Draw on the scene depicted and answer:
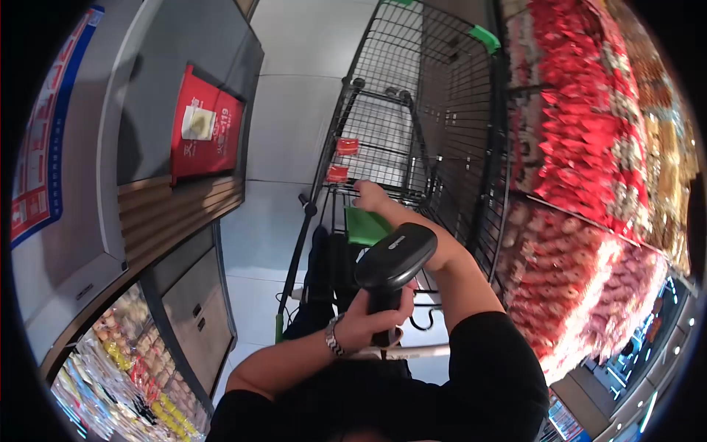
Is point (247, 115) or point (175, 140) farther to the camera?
point (247, 115)

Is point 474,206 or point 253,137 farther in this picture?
point 253,137

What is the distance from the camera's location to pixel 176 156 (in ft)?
1.55

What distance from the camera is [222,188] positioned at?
2.570ft

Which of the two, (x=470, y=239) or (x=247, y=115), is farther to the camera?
(x=247, y=115)

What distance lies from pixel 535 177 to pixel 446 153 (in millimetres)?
371

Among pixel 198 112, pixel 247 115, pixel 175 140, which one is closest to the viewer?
pixel 175 140

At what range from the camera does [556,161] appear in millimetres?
317

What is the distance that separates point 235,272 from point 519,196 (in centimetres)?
138.5

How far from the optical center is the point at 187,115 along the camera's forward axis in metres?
0.47

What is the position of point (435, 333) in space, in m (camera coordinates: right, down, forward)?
(0.150, 0.199, 0.382)

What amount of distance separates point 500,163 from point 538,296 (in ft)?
1.14

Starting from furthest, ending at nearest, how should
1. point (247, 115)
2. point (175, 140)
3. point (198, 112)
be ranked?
point (247, 115), point (198, 112), point (175, 140)

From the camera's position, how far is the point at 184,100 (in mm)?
428

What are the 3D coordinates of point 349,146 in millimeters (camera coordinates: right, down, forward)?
(-25, -272, 714)

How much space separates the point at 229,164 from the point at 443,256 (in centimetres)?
91.6

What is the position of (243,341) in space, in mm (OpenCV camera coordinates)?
(-817, 810, 1327)

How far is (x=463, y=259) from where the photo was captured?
1.184 ft

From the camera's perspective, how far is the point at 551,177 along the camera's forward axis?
0.33 metres

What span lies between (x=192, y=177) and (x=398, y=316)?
2.433ft

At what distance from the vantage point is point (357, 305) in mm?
277

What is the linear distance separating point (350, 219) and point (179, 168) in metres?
0.55

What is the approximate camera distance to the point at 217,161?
75.5 cm
